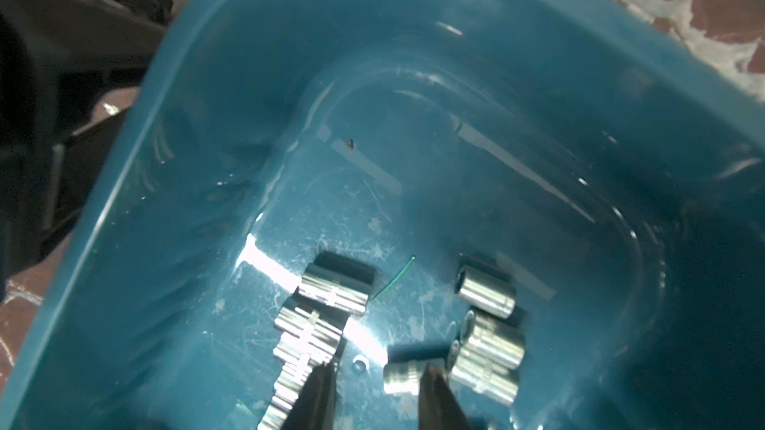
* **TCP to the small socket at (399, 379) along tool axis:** 2.7 cm
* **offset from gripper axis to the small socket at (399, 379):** right by 0.9 cm / down by 3.5 cm
